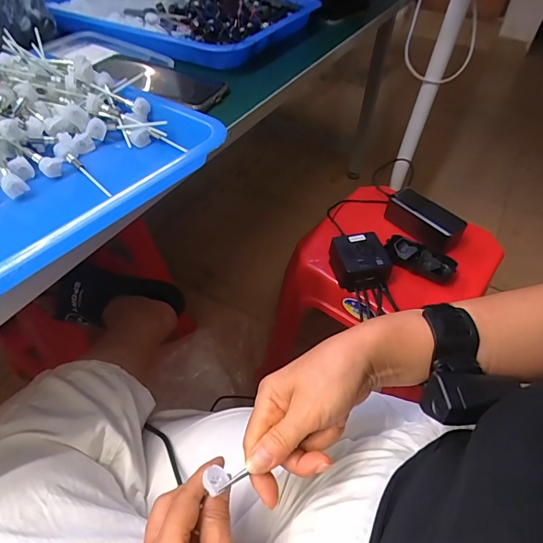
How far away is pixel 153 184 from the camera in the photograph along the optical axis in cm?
30.3

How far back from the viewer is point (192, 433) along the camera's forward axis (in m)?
0.408

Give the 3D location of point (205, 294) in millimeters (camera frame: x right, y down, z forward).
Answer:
(-195, 67, 1132)

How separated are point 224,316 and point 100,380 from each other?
69.1cm

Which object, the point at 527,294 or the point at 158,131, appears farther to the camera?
the point at 158,131

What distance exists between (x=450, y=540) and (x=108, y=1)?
2.335ft

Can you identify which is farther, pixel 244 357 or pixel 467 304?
pixel 244 357

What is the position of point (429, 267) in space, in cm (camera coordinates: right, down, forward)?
(25.0, -0.6, 61.2)

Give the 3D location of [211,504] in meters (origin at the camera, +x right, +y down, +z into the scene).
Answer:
(-0.042, 0.164, 0.271)

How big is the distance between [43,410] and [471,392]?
13.99 inches

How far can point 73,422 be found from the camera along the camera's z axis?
13.46 inches

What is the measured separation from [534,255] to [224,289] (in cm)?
120.1

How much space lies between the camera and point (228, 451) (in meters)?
0.402

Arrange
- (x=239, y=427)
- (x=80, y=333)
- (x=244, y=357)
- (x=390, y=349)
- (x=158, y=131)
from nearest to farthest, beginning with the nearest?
(x=390, y=349), (x=158, y=131), (x=239, y=427), (x=80, y=333), (x=244, y=357)

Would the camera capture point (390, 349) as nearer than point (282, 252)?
Yes

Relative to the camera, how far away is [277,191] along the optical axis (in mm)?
1534

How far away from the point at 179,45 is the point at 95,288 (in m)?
0.378

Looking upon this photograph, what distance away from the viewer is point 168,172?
30.5 cm

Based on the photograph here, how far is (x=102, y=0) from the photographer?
549 mm

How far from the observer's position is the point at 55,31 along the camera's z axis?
0.542 meters

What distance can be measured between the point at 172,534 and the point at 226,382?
67.3cm

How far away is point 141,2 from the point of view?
1.787ft

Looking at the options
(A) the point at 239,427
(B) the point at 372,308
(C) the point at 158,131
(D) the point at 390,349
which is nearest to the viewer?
(D) the point at 390,349
